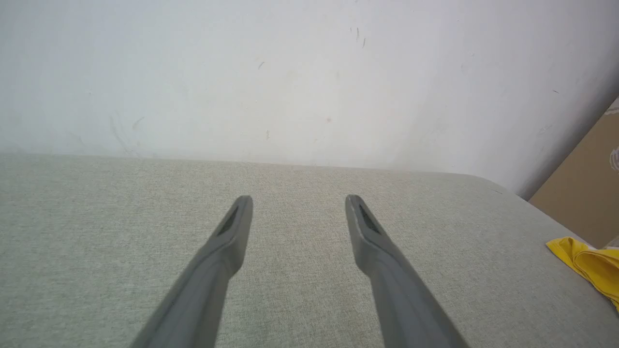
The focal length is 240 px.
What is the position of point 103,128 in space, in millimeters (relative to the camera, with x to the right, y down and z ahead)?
(-364, -69, 412)

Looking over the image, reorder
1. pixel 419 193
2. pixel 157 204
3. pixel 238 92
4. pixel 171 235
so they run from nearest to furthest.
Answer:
pixel 171 235 < pixel 157 204 < pixel 419 193 < pixel 238 92

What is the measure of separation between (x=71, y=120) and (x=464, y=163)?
3.123 ft

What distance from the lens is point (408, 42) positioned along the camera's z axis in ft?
1.52

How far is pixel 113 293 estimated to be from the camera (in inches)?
6.14

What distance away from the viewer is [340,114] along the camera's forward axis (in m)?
0.52

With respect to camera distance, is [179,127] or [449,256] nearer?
[449,256]

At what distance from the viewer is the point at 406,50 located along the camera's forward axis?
0.47 metres

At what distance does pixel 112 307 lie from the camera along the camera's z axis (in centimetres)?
14.8

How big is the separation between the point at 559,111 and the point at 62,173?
3.851ft

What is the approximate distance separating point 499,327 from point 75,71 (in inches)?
24.49

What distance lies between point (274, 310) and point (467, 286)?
189mm

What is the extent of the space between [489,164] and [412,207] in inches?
24.08

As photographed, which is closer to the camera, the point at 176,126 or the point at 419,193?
the point at 419,193

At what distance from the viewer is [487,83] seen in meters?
0.58

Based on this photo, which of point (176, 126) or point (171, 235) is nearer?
point (171, 235)

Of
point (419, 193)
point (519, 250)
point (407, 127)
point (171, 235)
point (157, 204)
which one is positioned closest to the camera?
point (171, 235)

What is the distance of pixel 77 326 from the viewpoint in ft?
0.44

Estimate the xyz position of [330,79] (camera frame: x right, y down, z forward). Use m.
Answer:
(0.042, -0.171, 0.466)

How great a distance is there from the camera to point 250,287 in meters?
0.18

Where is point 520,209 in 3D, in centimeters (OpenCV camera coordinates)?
(36.6, 7.3, 39.9)

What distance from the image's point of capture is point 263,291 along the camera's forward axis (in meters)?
0.18

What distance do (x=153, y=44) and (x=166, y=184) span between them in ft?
0.78
